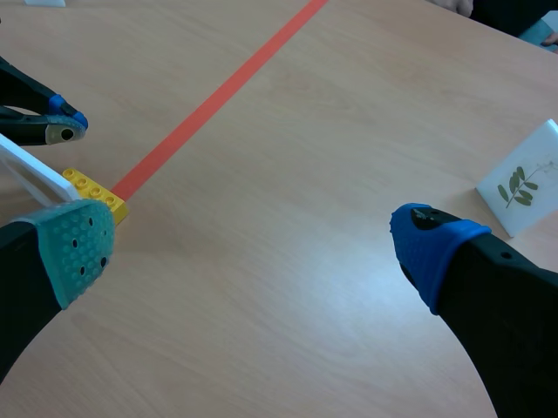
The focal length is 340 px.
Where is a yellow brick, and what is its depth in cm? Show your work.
Position in the image: (90, 189)
Endpoints: (66, 169), (124, 216)
Apparent span = sqrt((124 - 66)**2 + (216 - 169)**2) = 75 px
Physical span ~ 6.7 cm
Depth = focal length * physical span / apparent span = 340 * 6.7 / 75 = 30.4 cm
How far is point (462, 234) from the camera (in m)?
0.084
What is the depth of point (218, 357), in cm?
26.8
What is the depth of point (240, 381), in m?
0.261
